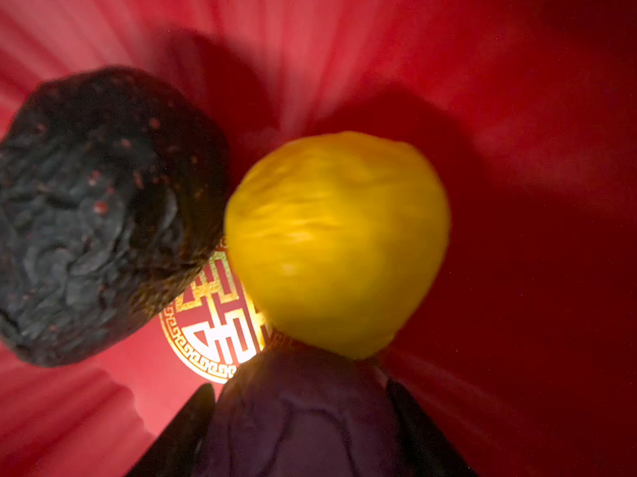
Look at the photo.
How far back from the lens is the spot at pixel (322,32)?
7.5 cm

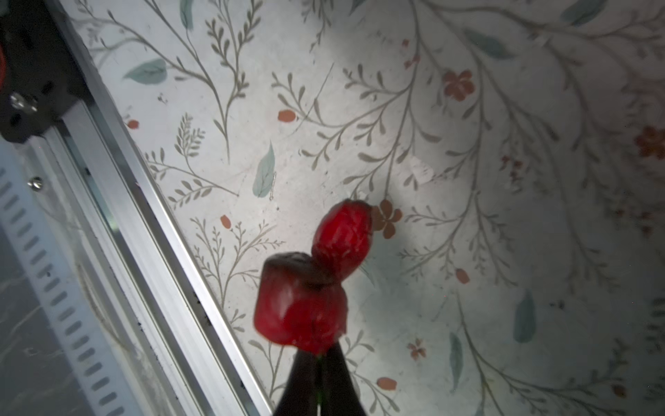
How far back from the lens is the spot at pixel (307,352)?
7.4 cm

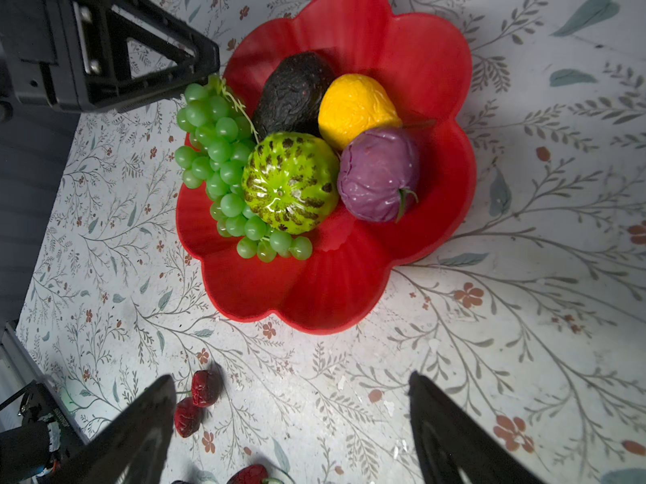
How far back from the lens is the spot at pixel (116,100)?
13.8 cm

